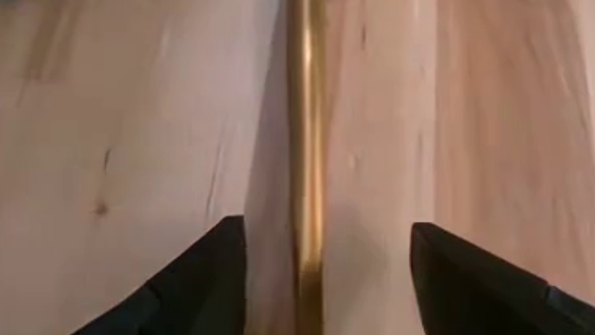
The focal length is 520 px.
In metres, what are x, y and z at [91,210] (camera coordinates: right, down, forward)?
(-0.044, 0.009, 0.110)

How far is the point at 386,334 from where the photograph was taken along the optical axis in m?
0.111

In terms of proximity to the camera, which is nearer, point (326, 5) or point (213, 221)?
point (213, 221)

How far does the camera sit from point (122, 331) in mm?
61

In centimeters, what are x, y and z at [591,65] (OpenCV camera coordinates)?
(8.2, -2.8, 14.2)

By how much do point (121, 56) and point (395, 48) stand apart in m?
0.070

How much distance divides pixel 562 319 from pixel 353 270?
0.171 ft

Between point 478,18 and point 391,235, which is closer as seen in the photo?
point 391,235

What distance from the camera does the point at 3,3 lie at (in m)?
0.123

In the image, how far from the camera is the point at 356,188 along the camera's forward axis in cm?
12.1

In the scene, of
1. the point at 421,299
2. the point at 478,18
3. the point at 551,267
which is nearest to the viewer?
the point at 421,299

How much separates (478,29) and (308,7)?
0.048 meters

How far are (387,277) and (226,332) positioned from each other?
44mm

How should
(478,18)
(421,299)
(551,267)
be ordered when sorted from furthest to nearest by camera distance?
(478,18) > (551,267) > (421,299)

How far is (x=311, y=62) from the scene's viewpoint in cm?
12.9

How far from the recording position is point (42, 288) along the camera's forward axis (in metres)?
0.104

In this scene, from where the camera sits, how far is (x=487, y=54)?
0.139 metres

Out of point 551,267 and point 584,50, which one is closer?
point 551,267

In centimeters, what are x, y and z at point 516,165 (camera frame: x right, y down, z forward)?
(5.5, 0.0, 12.9)

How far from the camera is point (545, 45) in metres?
0.142

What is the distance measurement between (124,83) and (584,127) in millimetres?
118

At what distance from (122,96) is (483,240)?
0.297ft

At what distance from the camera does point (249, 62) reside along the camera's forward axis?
127 millimetres
